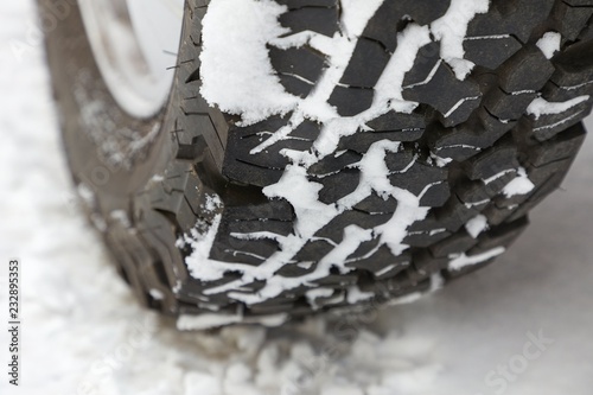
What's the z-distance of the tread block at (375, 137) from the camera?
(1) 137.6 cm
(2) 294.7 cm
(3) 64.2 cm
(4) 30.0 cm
(3)
